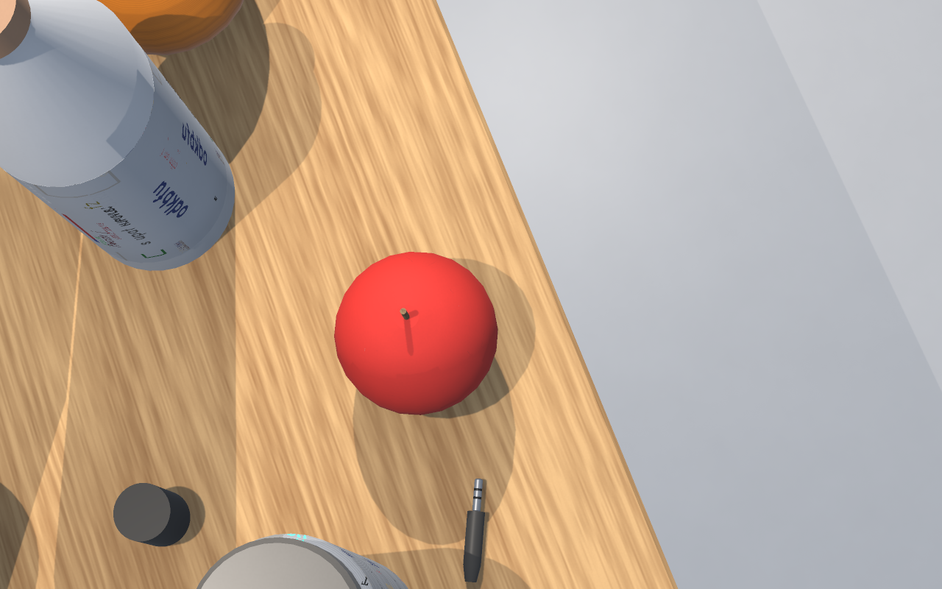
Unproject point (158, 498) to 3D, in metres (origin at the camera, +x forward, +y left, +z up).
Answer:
(0.634, 0.130, -0.085)

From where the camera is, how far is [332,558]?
0.51 meters

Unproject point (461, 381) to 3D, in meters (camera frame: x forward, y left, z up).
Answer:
(0.620, 0.004, -0.035)

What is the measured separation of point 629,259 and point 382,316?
3.116ft

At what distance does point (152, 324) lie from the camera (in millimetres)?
684

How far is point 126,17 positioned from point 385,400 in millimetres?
200

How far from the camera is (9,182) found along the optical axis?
0.71 m

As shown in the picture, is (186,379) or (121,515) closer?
(121,515)

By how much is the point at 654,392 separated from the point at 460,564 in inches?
34.61

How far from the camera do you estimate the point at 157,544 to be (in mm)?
649

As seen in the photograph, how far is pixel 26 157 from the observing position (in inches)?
21.34

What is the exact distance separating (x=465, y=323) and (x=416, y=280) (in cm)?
2.6

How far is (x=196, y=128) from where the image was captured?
0.64 metres

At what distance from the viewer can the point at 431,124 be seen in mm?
694

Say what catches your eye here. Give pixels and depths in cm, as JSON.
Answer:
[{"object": "cap", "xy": [151, 515], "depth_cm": 63.2}]

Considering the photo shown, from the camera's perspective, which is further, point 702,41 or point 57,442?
point 702,41

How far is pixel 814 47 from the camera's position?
1.57 m

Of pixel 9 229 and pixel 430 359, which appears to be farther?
pixel 9 229
